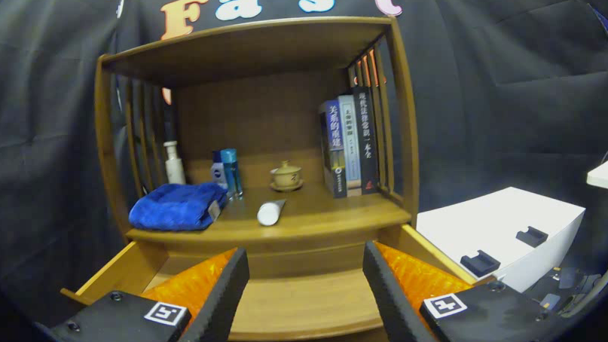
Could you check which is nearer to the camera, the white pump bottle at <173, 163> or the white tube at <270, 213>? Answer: The white tube
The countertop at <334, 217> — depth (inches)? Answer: 17.5 in
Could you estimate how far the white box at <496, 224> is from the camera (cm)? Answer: 50.9 cm
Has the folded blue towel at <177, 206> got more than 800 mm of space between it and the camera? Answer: No
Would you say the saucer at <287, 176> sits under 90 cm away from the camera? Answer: Yes
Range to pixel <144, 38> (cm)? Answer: 97.0 cm
